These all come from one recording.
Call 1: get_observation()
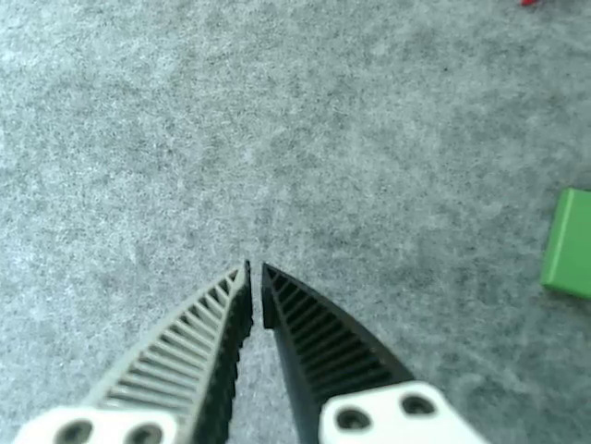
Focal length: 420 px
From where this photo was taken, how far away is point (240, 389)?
14.9 centimeters
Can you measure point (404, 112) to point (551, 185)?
5.7 centimeters
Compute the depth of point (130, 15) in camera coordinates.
17.7 centimeters
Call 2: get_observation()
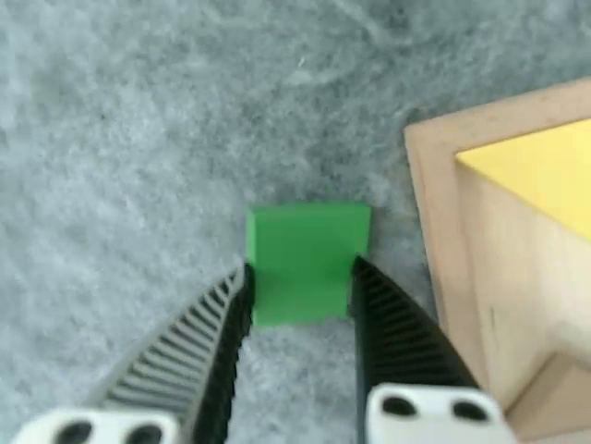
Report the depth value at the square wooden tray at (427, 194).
11.2 centimeters
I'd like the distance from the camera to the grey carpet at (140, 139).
11.2 centimeters
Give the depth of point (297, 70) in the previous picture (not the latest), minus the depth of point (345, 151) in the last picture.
5.2 centimeters
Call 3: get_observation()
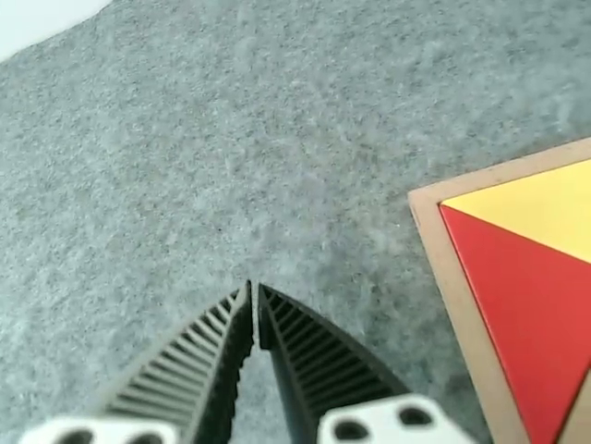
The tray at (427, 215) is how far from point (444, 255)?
1.7 centimeters
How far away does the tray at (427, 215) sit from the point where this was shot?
16.3 centimeters
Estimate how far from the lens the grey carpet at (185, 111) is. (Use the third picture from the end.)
16.8 centimeters
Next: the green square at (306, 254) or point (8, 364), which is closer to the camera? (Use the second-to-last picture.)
the green square at (306, 254)
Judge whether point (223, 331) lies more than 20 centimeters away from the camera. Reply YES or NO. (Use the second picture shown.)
NO
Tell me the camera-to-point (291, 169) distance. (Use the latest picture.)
19.6 centimeters
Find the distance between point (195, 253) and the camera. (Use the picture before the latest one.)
12.2 centimeters
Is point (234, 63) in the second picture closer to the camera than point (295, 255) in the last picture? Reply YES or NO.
YES
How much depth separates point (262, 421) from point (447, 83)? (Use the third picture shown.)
3.8 centimeters
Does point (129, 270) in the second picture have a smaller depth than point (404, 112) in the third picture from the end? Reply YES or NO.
YES
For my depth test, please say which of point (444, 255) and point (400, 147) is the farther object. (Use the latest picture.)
point (400, 147)
